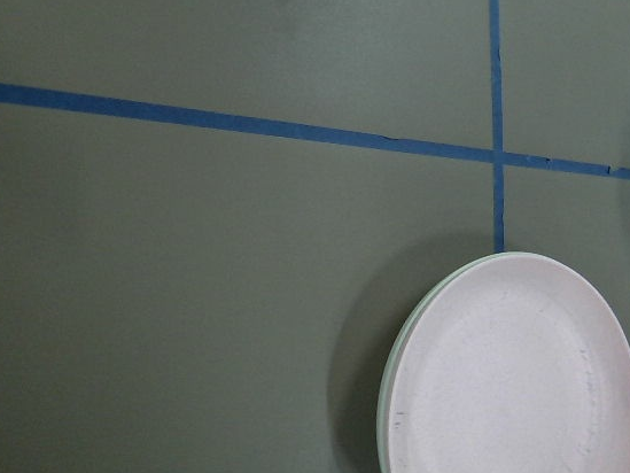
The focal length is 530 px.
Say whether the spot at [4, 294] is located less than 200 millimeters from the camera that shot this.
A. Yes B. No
B
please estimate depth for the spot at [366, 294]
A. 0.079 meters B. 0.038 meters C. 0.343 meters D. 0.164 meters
C
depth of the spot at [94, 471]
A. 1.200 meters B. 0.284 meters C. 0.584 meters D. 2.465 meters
B
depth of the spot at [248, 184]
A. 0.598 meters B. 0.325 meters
B
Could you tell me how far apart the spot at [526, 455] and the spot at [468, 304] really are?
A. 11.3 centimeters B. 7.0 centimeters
A
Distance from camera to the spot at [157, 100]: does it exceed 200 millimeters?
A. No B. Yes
B
